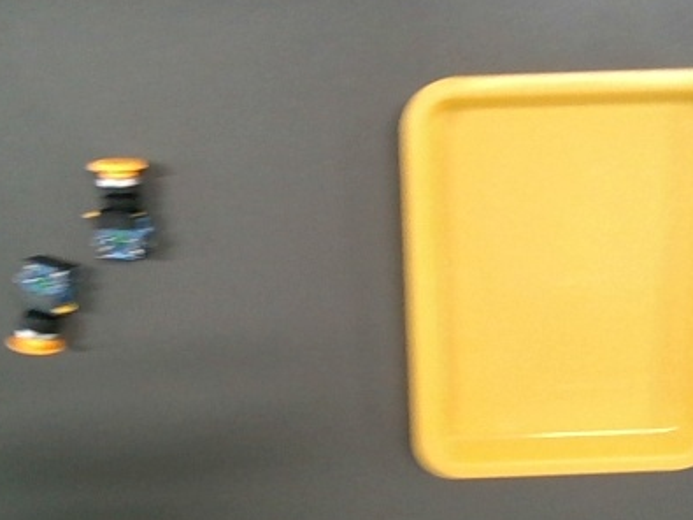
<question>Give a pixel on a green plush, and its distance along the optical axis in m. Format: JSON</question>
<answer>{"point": null, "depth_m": null}</answer>
<question>Is a yellow tray in the frame? Format: JSON</question>
<answer>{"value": true}</answer>
